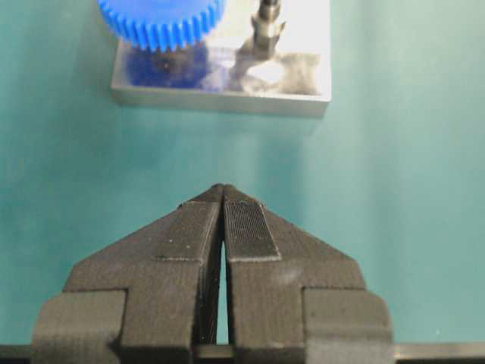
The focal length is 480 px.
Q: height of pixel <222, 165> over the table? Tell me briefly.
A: Pixel <222, 165> is 0.0 cm above the table.
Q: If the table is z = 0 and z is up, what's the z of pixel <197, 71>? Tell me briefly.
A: Measured up from the table, pixel <197, 71> is at 2.2 cm.
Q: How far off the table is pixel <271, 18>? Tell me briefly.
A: Pixel <271, 18> is 5.3 cm above the table.
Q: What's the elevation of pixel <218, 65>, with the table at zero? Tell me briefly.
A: Measured up from the table, pixel <218, 65> is at 2.2 cm.
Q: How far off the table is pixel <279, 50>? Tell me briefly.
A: Relative to the table, the height of pixel <279, 50> is 2.2 cm.
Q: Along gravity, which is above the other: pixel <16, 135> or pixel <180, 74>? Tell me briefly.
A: The one that's higher is pixel <180, 74>.
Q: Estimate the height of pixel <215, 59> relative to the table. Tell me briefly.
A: Measured up from the table, pixel <215, 59> is at 2.2 cm.
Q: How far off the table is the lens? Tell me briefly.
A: The lens's height over the table is 30.1 cm.
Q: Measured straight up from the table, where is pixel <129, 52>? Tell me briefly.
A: Pixel <129, 52> is 2.2 cm above the table.
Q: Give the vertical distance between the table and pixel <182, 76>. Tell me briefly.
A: Measured up from the table, pixel <182, 76> is at 2.1 cm.
